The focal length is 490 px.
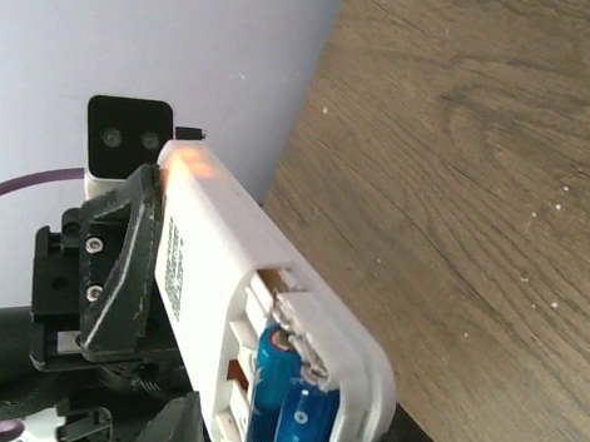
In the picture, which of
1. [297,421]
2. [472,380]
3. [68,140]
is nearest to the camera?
[297,421]

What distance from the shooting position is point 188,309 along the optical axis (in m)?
0.13

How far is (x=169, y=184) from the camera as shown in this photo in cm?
15.0

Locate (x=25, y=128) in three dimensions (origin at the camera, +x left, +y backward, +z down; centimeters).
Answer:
(30.1, -55.0, -10.3)

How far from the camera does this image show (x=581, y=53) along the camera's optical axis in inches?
11.98

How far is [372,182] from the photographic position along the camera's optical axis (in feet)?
1.53

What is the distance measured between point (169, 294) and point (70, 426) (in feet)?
0.72

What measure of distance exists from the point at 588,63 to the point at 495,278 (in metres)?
0.15

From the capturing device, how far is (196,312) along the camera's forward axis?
0.12 m

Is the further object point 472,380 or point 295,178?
point 295,178

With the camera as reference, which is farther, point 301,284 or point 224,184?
point 224,184

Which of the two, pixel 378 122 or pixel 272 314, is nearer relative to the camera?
pixel 272 314

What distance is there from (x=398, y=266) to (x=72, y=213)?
283 millimetres

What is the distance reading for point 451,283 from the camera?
37.2 centimetres

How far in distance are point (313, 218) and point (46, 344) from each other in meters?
0.37

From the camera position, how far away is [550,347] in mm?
300

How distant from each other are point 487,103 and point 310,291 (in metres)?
0.32

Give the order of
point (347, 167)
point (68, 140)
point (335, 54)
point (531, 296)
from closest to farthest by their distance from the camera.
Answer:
point (531, 296), point (347, 167), point (335, 54), point (68, 140)

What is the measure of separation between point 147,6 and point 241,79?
0.13 meters

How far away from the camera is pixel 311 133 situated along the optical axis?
0.57 metres

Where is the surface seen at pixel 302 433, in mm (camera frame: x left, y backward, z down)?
(-1, -77, 34)

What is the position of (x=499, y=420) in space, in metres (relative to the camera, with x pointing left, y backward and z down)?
(-0.140, -0.325, 0.137)

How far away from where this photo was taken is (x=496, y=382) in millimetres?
329
